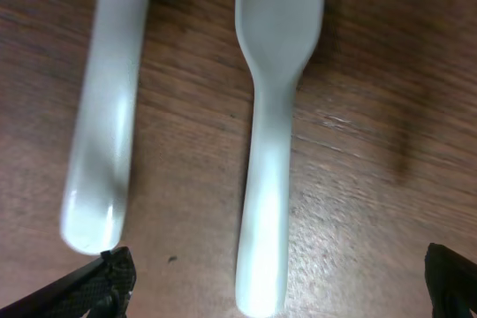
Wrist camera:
Measured against the claw, the pale plastic spoon at pixel (x=94, y=199) lies left.
